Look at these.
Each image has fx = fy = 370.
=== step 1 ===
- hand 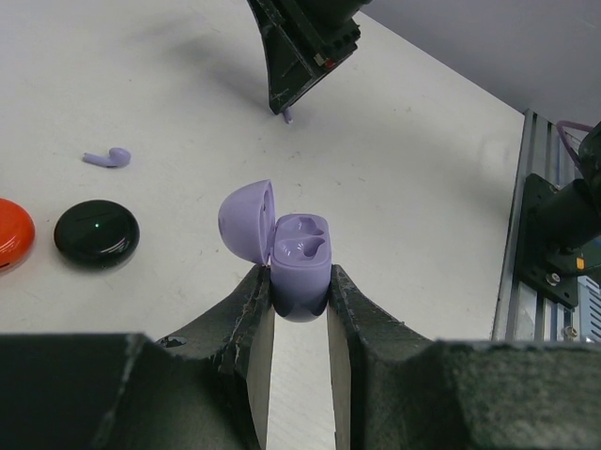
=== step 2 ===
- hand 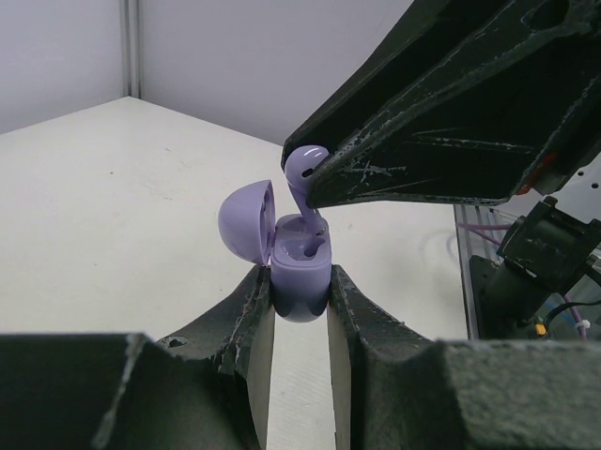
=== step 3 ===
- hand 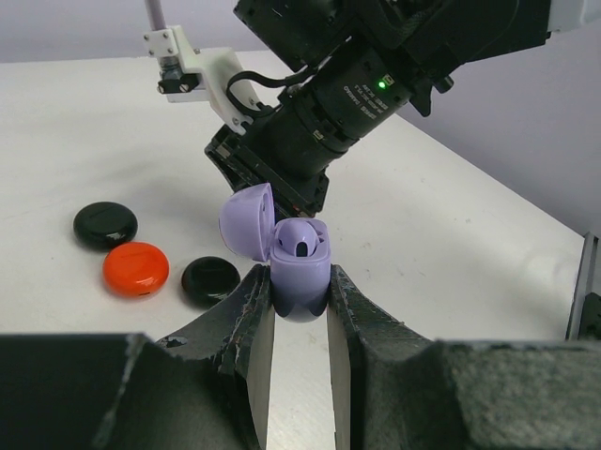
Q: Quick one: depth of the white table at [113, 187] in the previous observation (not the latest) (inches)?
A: 19.5 inches from the camera.
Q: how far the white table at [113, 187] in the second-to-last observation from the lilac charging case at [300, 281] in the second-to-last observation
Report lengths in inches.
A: They're about 18.2 inches apart.
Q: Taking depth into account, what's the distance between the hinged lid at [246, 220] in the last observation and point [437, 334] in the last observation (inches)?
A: roughly 12.2 inches
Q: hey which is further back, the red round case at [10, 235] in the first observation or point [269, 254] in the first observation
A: The red round case at [10, 235] in the first observation.
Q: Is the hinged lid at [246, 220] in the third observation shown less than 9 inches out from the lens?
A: yes
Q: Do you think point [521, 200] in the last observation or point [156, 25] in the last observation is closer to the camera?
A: Closer: point [156, 25] in the last observation
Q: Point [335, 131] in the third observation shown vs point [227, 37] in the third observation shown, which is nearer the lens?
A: Should be point [335, 131] in the third observation shown.
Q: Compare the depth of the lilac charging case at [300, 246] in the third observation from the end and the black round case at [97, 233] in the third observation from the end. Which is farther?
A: It would be the black round case.
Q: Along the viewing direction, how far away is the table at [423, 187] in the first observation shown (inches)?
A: Maybe 15.8 inches.
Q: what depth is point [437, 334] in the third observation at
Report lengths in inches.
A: 14.4 inches, roughly.
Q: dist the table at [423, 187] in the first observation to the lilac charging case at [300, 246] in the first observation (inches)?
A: Best guess: 12.3 inches.
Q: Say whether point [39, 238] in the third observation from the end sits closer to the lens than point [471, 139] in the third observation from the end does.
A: yes
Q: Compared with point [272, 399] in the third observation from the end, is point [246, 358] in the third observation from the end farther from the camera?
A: no
